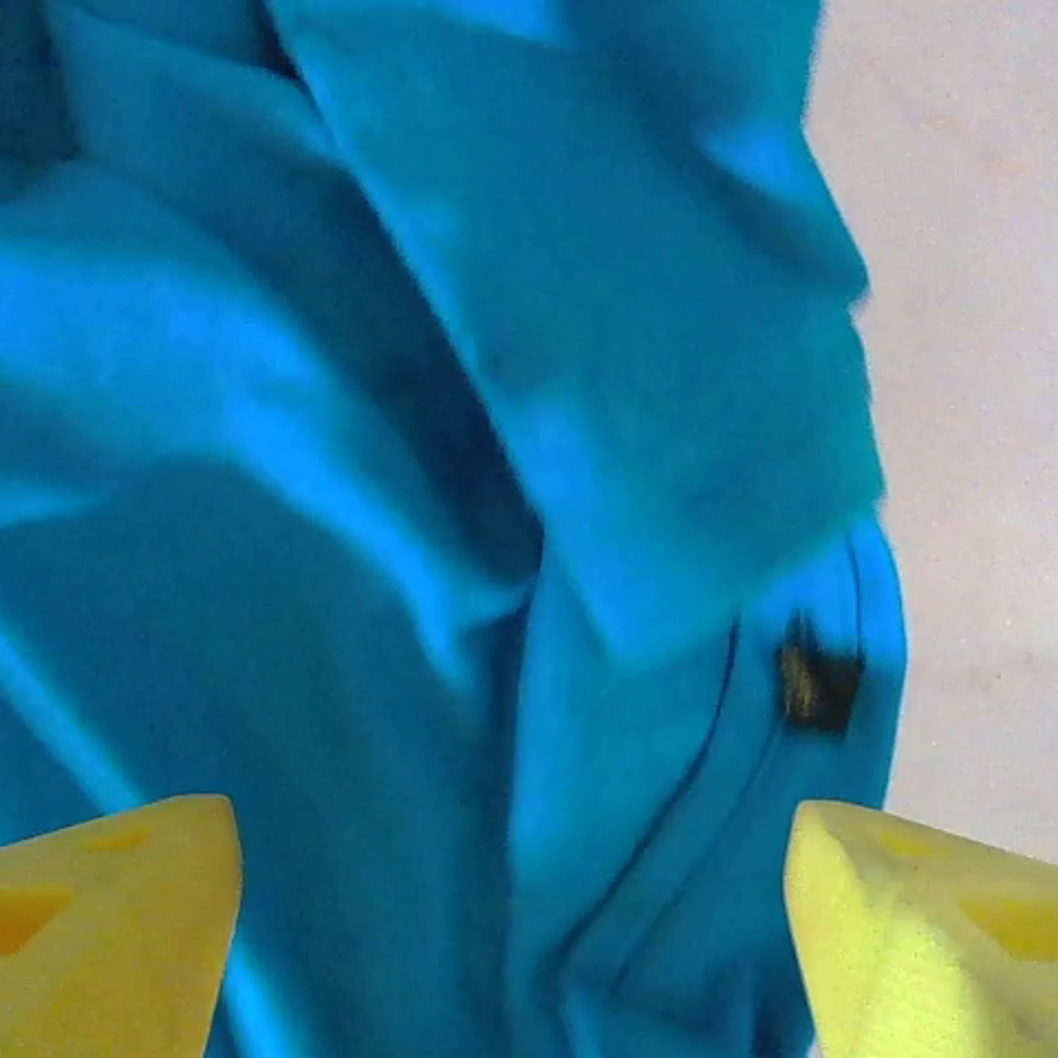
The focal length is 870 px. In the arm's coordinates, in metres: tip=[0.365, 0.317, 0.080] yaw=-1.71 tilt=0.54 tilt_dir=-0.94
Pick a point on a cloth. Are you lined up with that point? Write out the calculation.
Cloth: at (340, 417)
Spot straight below the gripper: (382, 698)
Gap right in the image ≈ -0.009 m
Gap up in the image ≈ 0.046 m
Image right, in the arm's axes = (cos(yaw), sin(yaw)) = (cos(-1.71), sin(-1.71)) = (-0.139, -0.990)
Image up, in the arm's axes = (-sin(yaw), cos(yaw)) = (0.990, -0.139)
Move = gap right × image right + gap up × image up = -0.009 × (-0.139, -0.990) + 0.046 × (0.990, -0.139) = (0.047, 0.003) m
New position = tip + move = (0.365, 0.317) + (0.047, 0.003) = (0.412, 0.320) m
Distance to move = √(0.047² + 0.003²) = 0.047 m
Lined up (within 0.02 m)? 0.047 ≥ 0.02, so no
